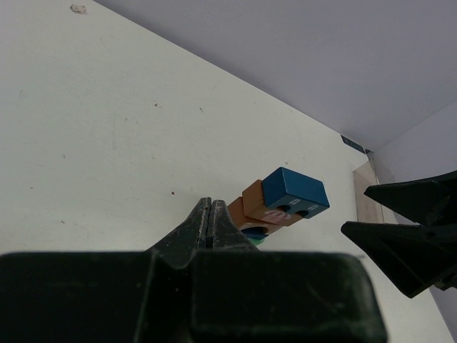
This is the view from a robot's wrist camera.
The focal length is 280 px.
how long is the thing, the blue block at pixel [290, 191]
Give it in m. Digits only.

0.067

